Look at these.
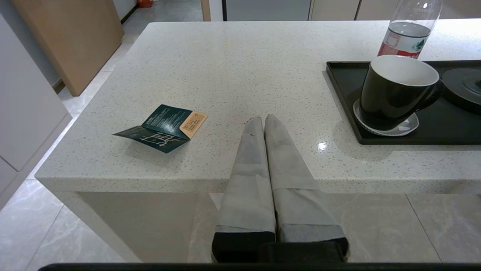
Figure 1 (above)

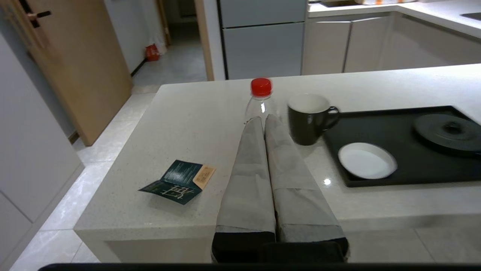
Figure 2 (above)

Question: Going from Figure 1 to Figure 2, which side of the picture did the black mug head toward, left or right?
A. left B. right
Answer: A.

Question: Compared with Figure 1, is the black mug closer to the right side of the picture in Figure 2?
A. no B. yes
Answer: A.

